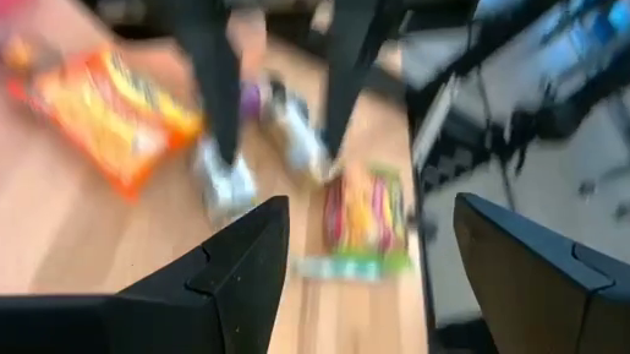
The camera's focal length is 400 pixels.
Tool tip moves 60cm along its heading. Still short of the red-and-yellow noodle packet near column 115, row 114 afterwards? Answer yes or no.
no
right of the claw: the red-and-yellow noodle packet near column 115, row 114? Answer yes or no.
no
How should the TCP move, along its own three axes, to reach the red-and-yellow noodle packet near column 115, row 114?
left by 20.9cm, then down by 4.8cm, then forward by 24.9cm
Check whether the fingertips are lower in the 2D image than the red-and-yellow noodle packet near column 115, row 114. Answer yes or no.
yes
